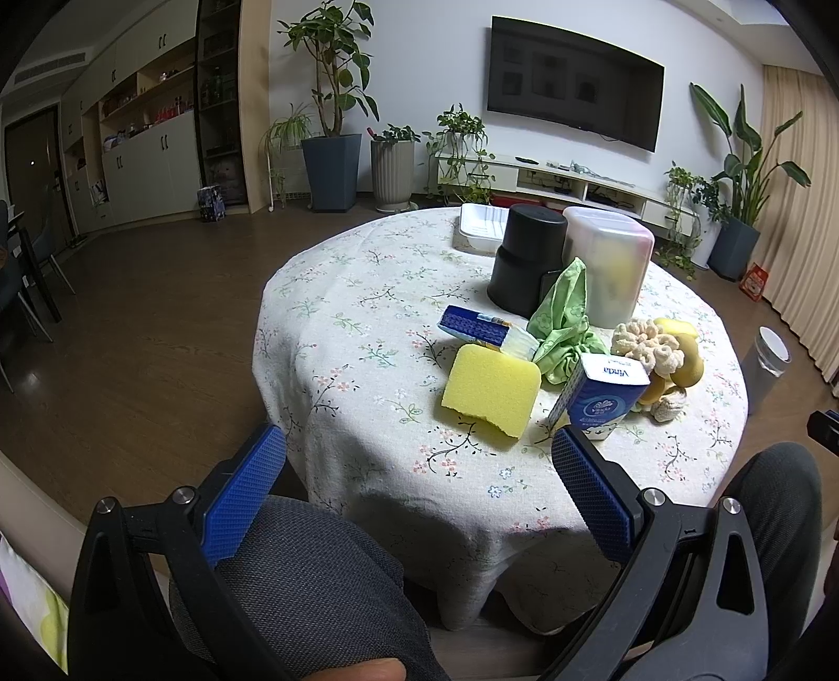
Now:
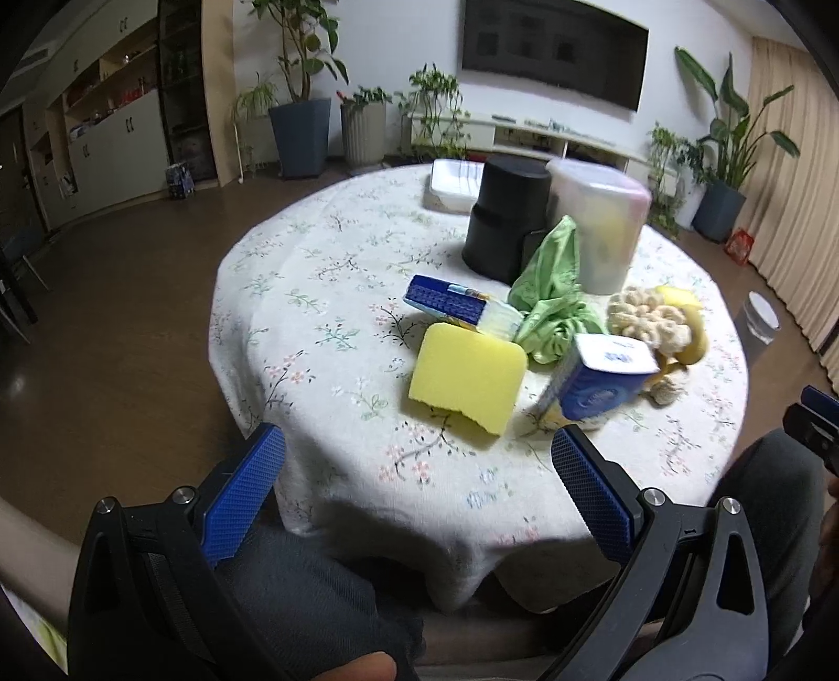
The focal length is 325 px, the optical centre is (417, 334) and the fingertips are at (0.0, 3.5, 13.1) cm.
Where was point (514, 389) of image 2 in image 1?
[530, 401]
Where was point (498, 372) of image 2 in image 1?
[517, 387]
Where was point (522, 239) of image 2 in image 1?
[540, 278]
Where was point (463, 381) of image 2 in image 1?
[487, 392]
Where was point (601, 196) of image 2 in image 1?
[610, 240]
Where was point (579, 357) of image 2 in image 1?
[583, 371]
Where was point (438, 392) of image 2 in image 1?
[466, 401]
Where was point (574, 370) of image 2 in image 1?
[580, 383]
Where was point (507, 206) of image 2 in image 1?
[528, 248]
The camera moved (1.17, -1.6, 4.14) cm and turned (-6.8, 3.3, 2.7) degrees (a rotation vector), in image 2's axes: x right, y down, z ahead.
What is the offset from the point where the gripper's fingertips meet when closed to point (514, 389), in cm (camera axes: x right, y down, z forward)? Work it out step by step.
Match in image 1: (530, 401)
Lens distortion: small
Without the rotation = (530, 401) rotated by (6.8, -3.3, -2.7) degrees = (510, 356)
Shift in y = 356 - 389 = -33 px
Pixels from centre = 356 - 334 = 22 px
Depth = (focal length * move down - pixels from centre * move ahead) / shift = (325 * (-1.6) - 22 * 4.14) / (-33) = (-520 - 91.08) / (-33) = -611.08 / (-33) = 18.5 cm
Right of the camera ≈ 5.8 cm
Down from the camera ≈ 3.3 cm
Offset = (right, down, depth) - fingertips = (5.8, 3.3, 18.5) - (0.0, 3.5, 13.1) = (5.8, -0.2, 5.4) cm
Would the fingertips close on that exact spot? no
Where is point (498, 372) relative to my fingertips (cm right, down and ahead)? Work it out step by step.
Match in image 1: (517, 387)
Lens distortion: small
Without the rotation = (517, 387) rotated by (6.8, -3.3, -2.7) degrees = (497, 343)
Shift in y = 343 - 372 = -29 px
Pixels from centre = 343 - 334 = 9 px
Depth = (focal length * move down - pixels from centre * move ahead) / shift = (325 * (-1.6) - 9 * 4.14) / (-29) = (-520 - 37.26) / (-29) = -557.26 / (-29) = 19.2 cm
Right of the camera = (x - centre x) * depth / focal length = (498 - 417) * 19.2 / 325 = 4.8 cm
Down from the camera = (y - centre y) * depth / focal length = (372 - 334) * 19.2 / 325 = 2.2 cm
Offset = (right, down, depth) - fingertips = (4.8, 2.2, 19.2) - (0.0, 3.5, 13.1) = (4.8, -1.3, 6.1) cm
Would the fingertips close on that exact spot? no
